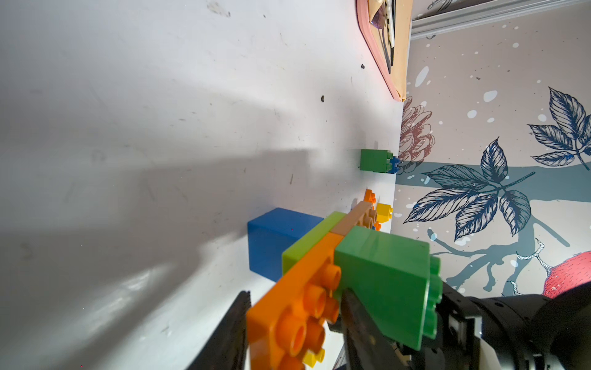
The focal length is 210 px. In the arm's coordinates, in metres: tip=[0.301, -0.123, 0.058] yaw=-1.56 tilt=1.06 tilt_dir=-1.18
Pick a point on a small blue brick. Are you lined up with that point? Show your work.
Small blue brick: pixel (275, 240)
Going straight down, the gripper lands at: (294, 298)
Gap right in the picture: about 0.019 m (measured in the arm's xy plane; from this camera angle, the point appears left of the landing spot)
Gap up in the picture: about 0.014 m
Picture right, in the arm's axes = (cos(yaw), sin(yaw)) = (cos(-1.56), sin(-1.56)) = (0.011, -1.000)
Picture up, in the arm's axes = (-sin(yaw), cos(yaw)) = (1.000, 0.011)
Move = gap right * picture right + gap up * picture up = 0.019 * (0.011, -1.000) + 0.014 * (1.000, 0.011) = (0.014, -0.019) m
Target = tip + move = (0.301, -0.123) + (0.014, -0.019) = (0.315, -0.142) m
Distance to move = sqrt(0.014^2 + (-0.019)^2) = 0.024 m
Lined up (within 0.02 m)? 0.024 >= 0.02, so no
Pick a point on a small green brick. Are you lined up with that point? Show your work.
Small green brick: pixel (386, 281)
Going straight down, the gripper lands at: (294, 298)
Gap right in the picture: about 0.013 m
Gap up in the picture: about 0.013 m
Picture right, in the arm's axes = (cos(yaw), sin(yaw)) = (cos(-1.56), sin(-1.56)) = (0.011, -1.000)
Picture up, in the arm's axes = (-sin(yaw), cos(yaw)) = (1.000, 0.011)
Move = gap right * picture right + gap up * picture up = 0.013 * (0.011, -1.000) + 0.013 * (1.000, 0.011) = (0.013, -0.013) m
Target = tip + move = (0.301, -0.123) + (0.013, -0.013) = (0.314, -0.136) m
Distance to move = sqrt(0.013^2 + (-0.013)^2) = 0.018 m
Lined up (within 0.02 m)? 0.018 < 0.02, so yes
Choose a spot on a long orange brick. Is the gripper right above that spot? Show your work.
Long orange brick: pixel (288, 323)
Going straight down, the gripper lands at: (294, 298)
Gap right in the picture: about -0.026 m
Gap up in the picture: about 0.013 m (measured in the arm's xy plane; from this camera angle, the point appears below the landing spot)
Picture right, in the arm's axes = (cos(yaw), sin(yaw)) = (cos(-1.56), sin(-1.56)) = (0.011, -1.000)
Picture up, in the arm's axes = (-sin(yaw), cos(yaw)) = (1.000, 0.011)
Move = gap right * picture right + gap up * picture up = -0.026 * (0.011, -1.000) + 0.013 * (1.000, 0.011) = (0.013, 0.026) m
Target = tip + move = (0.301, -0.123) + (0.013, 0.026) = (0.314, -0.097) m
Distance to move = sqrt(0.013^2 + 0.026^2) = 0.029 m
Lined up (within 0.02 m)? 0.029 >= 0.02, so no
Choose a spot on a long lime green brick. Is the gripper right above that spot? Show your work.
Long lime green brick: pixel (308, 244)
Going straight down, the gripper lands at: (294, 298)
Gap right in the picture: about 0.013 m
Gap up in the picture: about 0.019 m
Picture right, in the arm's axes = (cos(yaw), sin(yaw)) = (cos(-1.56), sin(-1.56)) = (0.011, -1.000)
Picture up, in the arm's axes = (-sin(yaw), cos(yaw)) = (1.000, 0.011)
Move = gap right * picture right + gap up * picture up = 0.013 * (0.011, -1.000) + 0.019 * (1.000, 0.011) = (0.019, -0.013) m
Target = tip + move = (0.301, -0.123) + (0.019, -0.013) = (0.320, -0.136) m
Distance to move = sqrt(0.019^2 + (-0.013)^2) = 0.023 m
Lined up (within 0.02 m)? 0.023 >= 0.02, so no
